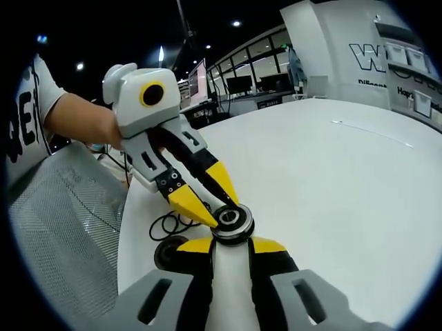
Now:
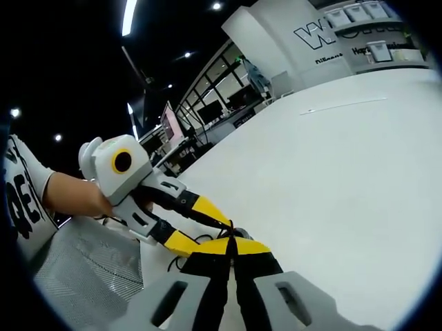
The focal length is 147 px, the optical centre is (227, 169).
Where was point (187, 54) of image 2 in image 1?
[236, 23]
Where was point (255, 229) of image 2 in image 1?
[257, 212]
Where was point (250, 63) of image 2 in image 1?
[295, 54]
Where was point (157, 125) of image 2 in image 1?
[182, 80]
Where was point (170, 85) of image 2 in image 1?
[208, 46]
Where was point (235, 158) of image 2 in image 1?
[254, 135]
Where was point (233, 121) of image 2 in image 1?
[257, 101]
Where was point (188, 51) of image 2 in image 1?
[239, 20]
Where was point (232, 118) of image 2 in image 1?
[258, 98]
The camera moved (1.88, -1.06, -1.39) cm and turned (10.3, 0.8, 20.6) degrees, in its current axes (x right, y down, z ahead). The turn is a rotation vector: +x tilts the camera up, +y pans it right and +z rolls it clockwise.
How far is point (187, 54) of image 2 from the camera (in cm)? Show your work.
Same point in image 1: (236, 23)
Lens distortion: too large to triangulate
Depth by eye ≈ 267.4 cm
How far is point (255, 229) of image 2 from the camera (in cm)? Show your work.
Same point in image 1: (257, 212)
Lens distortion: too large to triangulate
Depth by eye ≈ 15.9 cm
